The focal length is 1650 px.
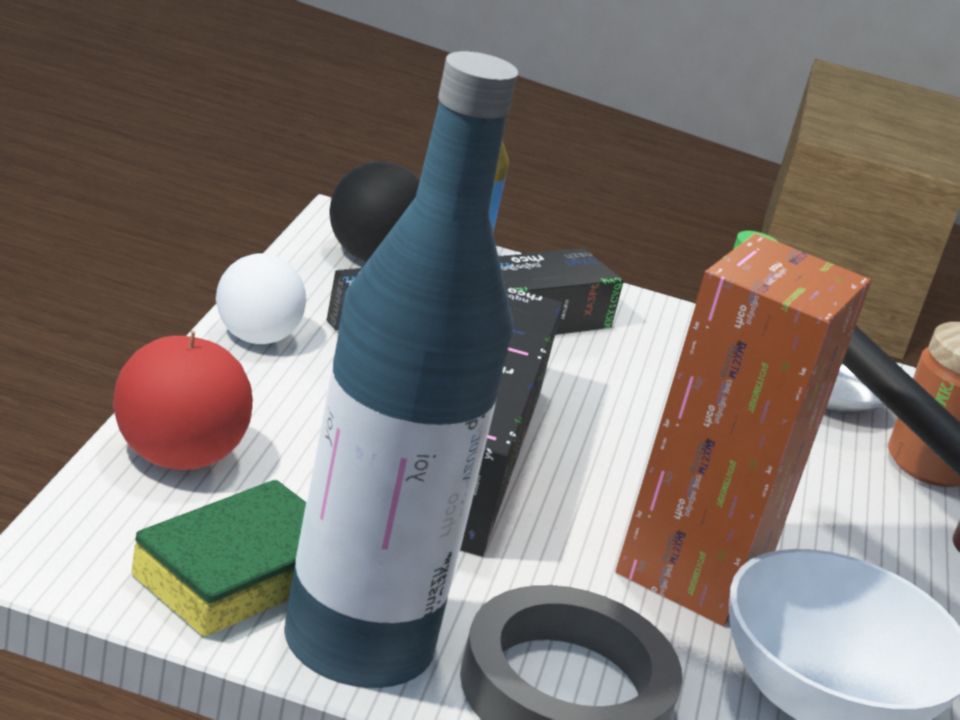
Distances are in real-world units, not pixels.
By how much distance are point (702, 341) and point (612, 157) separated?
3.022 m

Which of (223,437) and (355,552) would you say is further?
(223,437)

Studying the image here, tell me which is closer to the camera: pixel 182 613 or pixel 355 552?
pixel 355 552

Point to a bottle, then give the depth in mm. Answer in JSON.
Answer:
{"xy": [408, 407], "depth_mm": 710}

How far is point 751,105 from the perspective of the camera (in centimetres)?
397.9

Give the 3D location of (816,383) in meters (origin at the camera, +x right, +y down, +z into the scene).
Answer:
(0.170, 0.012, 0.834)

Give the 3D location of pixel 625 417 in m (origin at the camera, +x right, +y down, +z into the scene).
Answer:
(0.094, 0.037, 1.064)

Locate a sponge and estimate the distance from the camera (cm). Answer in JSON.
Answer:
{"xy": [224, 556], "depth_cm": 80.7}

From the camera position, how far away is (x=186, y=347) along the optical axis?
35.00 inches

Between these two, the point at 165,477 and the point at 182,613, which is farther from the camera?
the point at 165,477

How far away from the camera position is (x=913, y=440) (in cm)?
106.0

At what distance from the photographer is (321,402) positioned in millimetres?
1004

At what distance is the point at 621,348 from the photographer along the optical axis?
45.19 inches

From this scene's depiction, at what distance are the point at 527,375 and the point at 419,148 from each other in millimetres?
2723

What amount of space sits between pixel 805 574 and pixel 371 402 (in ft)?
0.971

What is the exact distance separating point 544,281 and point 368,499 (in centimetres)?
41.7

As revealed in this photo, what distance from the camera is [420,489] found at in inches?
28.81

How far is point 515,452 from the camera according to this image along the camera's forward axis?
3.086 ft

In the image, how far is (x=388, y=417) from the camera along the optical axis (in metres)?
0.714
